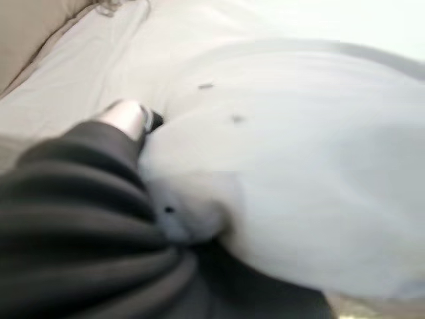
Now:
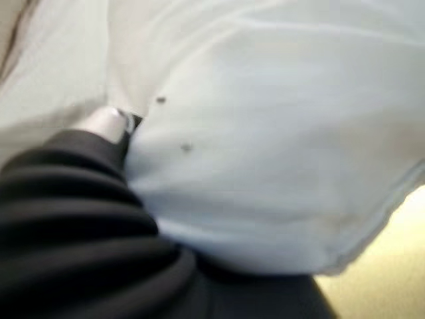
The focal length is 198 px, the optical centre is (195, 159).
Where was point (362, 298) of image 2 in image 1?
out of view
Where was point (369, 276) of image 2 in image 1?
out of view
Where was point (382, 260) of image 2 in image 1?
out of view
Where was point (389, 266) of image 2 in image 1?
out of view
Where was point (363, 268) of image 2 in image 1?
out of view
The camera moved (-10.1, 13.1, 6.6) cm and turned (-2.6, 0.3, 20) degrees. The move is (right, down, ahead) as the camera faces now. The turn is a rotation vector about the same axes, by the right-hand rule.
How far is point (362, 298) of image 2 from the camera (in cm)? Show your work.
Same point in image 1: out of view, so can't triangulate
Estimated depth ≈ 40.8 cm
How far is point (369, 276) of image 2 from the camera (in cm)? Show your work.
Same point in image 1: out of view, so can't triangulate
Estimated depth ≈ 42.1 cm
